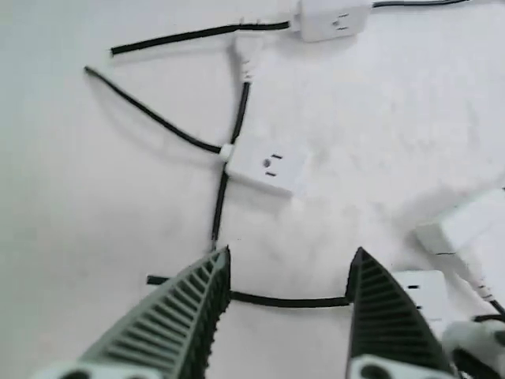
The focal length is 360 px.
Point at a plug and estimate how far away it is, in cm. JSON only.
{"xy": [321, 20], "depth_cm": 23.0}
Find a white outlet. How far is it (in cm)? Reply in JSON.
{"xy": [424, 287], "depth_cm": 21.1}
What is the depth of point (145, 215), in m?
0.224
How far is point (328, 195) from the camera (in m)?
0.223
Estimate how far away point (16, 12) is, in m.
0.243
